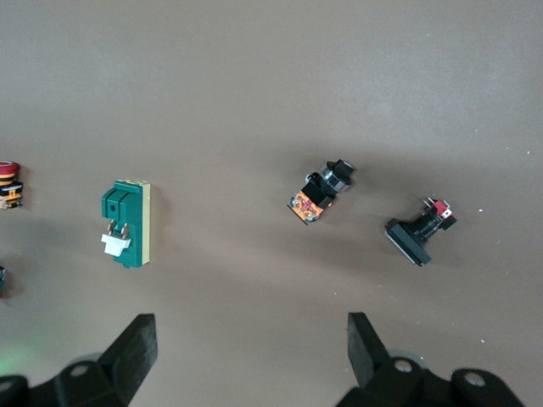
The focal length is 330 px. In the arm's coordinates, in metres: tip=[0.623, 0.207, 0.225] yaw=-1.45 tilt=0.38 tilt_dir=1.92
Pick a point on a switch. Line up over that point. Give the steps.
Switch: at (127, 222)
Where the gripper would land: (336, 217)
Error right in the picture: about -0.268 m
Error up in the picture: about -0.017 m
Picture right, in the arm's axes = (cos(yaw), sin(yaw)) = (cos(-1.45), sin(-1.45)) = (0.121, -0.993)
Picture up, in the arm's axes = (-sin(yaw), cos(yaw)) = (0.993, 0.121)
Move = error right * picture right + error up * picture up = -0.268 * (0.121, -0.993) + (-0.017) * (0.993, 0.121) = (-0.049, 0.264) m
New position = tip + move = (0.623, 0.207) + (-0.049, 0.264) = (0.574, 0.471) m
Distance to move = sqrt((-0.049)^2 + 0.264^2) = 0.269 m
Lined up already (within 0.02 m)? 0.269 >= 0.02, so no
